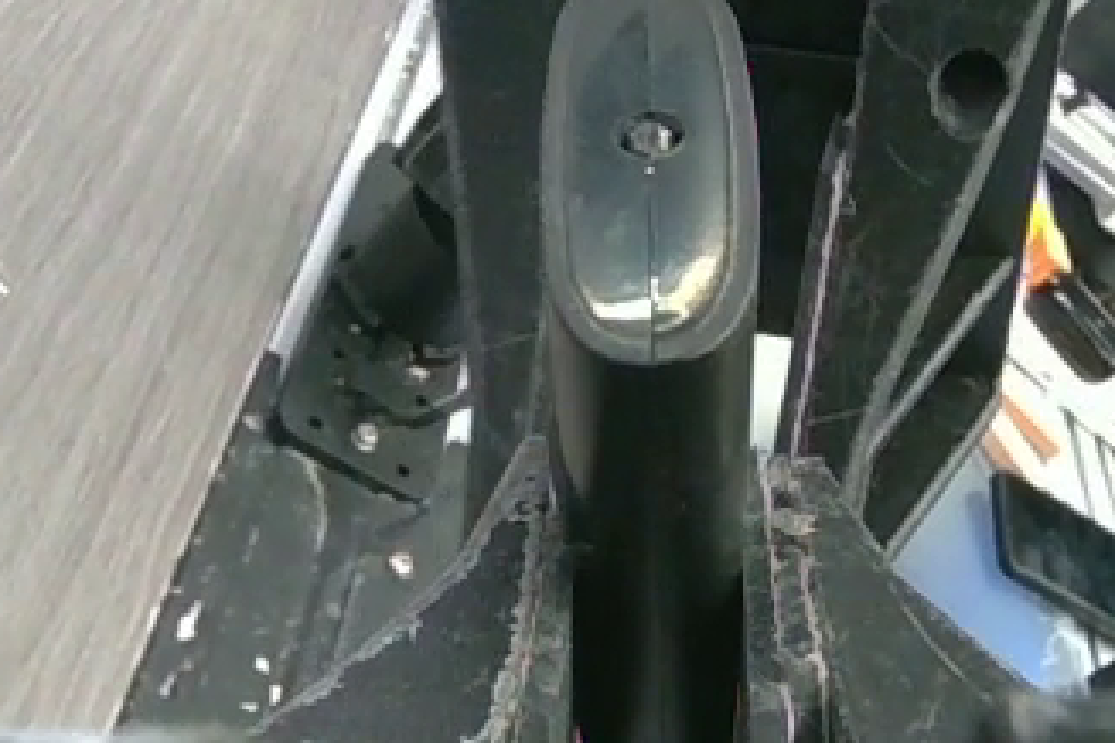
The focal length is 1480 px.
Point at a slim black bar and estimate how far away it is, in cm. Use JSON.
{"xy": [646, 93], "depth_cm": 9.6}
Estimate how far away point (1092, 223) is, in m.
1.47
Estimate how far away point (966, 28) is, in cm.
16.1
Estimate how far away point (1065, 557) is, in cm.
89.7
